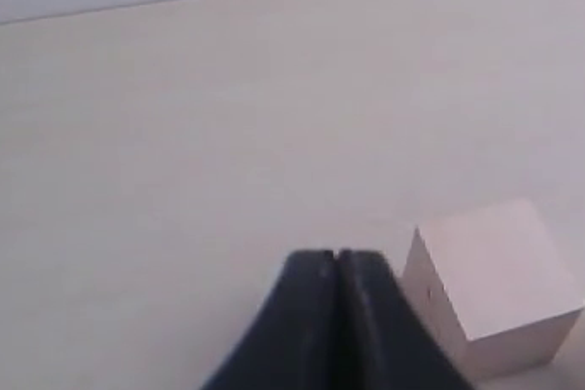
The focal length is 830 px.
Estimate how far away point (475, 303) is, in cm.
49.3
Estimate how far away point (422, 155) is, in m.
0.662
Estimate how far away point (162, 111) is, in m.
0.673
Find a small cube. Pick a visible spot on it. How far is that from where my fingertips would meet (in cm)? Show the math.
Where the fingertips would meet: at (345, 313), depth ≈ 12.0 cm
Small cube: at (487, 281), depth ≈ 50.4 cm
Ahead = object depth - fingertip depth = 50.4 - 12.0 = 38.4 cm
Right of the fingertips ≈ 9.0 cm
Down from the fingertips ≈ 8.3 cm
Straight-line distance = √(ahead² + right² + down²) = √(38.4² + 9.0² + 8.3²) = 40.3 cm
